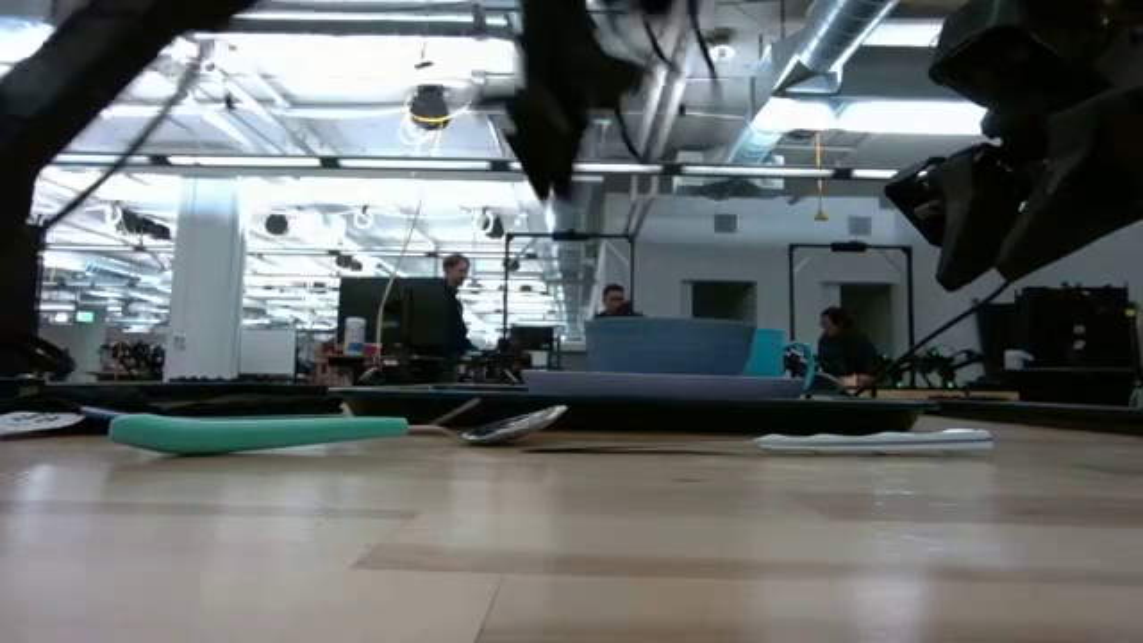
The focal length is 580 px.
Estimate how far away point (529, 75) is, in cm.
40.6
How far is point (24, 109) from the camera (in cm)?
37.5
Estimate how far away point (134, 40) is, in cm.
40.5
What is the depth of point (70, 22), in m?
0.38
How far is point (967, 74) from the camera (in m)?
0.29
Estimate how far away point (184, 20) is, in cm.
42.6
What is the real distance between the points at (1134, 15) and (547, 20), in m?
0.35
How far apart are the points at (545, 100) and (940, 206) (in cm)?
26.9
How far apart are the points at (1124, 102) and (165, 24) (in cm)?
55.8
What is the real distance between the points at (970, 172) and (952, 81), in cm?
4.9
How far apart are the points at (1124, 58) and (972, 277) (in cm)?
11.3
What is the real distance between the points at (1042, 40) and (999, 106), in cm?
4.8
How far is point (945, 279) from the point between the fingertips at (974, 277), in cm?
1.4
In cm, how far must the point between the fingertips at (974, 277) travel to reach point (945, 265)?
1.7
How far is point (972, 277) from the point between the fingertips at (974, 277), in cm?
1.9
